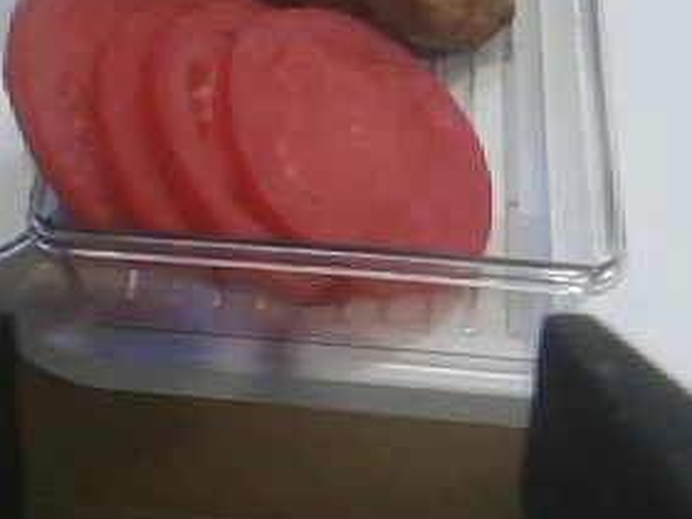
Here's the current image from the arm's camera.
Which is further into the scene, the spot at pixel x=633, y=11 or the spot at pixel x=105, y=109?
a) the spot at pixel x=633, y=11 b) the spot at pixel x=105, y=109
a) the spot at pixel x=633, y=11
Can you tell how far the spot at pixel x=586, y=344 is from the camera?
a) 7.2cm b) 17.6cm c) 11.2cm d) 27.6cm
c) 11.2cm
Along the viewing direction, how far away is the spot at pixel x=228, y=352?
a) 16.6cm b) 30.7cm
b) 30.7cm
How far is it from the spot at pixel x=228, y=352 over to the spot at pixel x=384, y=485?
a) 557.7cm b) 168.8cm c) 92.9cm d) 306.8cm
c) 92.9cm
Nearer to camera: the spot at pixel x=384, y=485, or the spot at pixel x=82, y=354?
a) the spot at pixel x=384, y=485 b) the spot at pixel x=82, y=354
b) the spot at pixel x=82, y=354
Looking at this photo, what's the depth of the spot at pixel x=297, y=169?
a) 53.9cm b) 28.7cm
b) 28.7cm
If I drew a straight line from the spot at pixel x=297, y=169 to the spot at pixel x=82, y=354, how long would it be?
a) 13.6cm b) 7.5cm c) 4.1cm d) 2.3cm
b) 7.5cm
